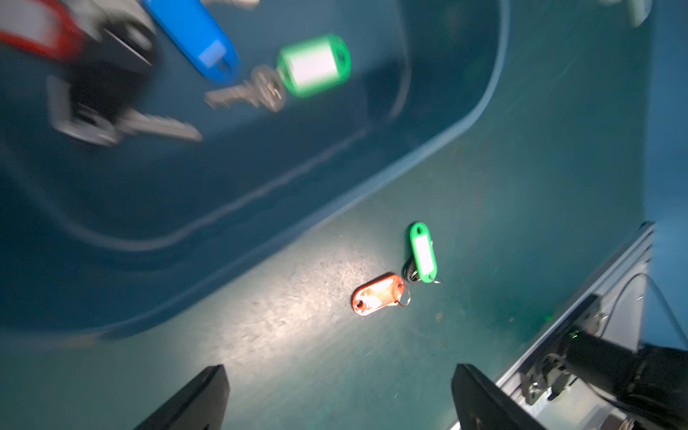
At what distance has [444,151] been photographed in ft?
0.672

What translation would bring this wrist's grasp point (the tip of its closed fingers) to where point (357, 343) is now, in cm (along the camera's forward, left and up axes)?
(10.5, -1.4, -4.1)

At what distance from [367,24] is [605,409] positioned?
2.754ft

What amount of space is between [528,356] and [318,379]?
0.321m

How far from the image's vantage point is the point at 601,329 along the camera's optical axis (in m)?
0.432

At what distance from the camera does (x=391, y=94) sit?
0.557ft

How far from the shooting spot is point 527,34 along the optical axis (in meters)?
0.222

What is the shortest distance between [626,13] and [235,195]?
47.9cm

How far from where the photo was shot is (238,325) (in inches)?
6.14

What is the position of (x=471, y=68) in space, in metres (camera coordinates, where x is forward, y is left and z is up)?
(0.132, -0.072, 0.081)

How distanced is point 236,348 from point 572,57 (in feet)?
1.350

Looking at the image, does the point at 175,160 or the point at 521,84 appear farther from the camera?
the point at 521,84

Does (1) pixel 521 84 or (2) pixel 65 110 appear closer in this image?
(2) pixel 65 110

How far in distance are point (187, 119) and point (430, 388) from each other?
304 mm

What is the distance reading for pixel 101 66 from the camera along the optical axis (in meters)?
0.105

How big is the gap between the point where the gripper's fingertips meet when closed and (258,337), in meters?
0.090

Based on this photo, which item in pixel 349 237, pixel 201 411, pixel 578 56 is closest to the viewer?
pixel 201 411

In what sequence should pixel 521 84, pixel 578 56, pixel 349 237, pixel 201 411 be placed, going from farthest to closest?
pixel 578 56 → pixel 521 84 → pixel 349 237 → pixel 201 411

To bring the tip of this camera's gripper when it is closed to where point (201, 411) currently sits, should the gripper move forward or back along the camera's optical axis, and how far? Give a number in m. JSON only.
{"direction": "back", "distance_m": 0.018}

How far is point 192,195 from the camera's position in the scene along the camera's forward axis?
13.2 centimetres

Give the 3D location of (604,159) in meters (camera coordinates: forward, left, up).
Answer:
(0.329, -0.362, 0.086)

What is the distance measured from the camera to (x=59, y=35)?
9.7 centimetres

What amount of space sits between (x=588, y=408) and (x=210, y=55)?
79.4cm

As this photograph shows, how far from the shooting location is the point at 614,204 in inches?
14.49

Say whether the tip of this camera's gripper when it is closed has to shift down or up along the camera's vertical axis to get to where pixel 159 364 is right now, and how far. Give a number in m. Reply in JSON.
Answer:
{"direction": "down", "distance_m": 0.025}

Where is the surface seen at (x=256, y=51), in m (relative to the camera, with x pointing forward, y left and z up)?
(0.132, 0.046, 0.090)
